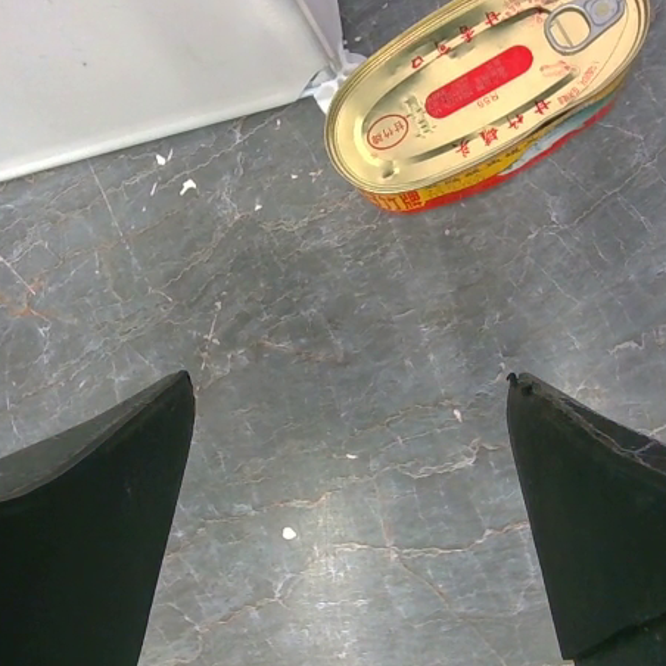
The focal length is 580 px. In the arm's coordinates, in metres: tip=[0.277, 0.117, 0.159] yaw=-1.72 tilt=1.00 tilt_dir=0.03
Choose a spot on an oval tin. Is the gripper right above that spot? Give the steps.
Oval tin: pixel (513, 68)
Where the gripper would land: (428, 385)
Gap right in the picture ≈ 0.045 m
Gap up in the picture ≈ 0.139 m
Picture right, in the arm's axes = (cos(yaw), sin(yaw)) = (cos(-1.72), sin(-1.72)) = (-0.149, -0.989)
Picture up, in the arm's axes = (-sin(yaw), cos(yaw)) = (0.989, -0.149)
Move = gap right * picture right + gap up * picture up = 0.045 * (-0.149, -0.989) + 0.139 * (0.989, -0.149) = (0.131, -0.065) m
New position = tip + move = (0.277, 0.117) + (0.131, -0.065) = (0.408, 0.052) m
Distance to move = sqrt(0.131^2 + (-0.065)^2) = 0.146 m
Lined up (within 0.02 m)? 0.146 >= 0.02, so no
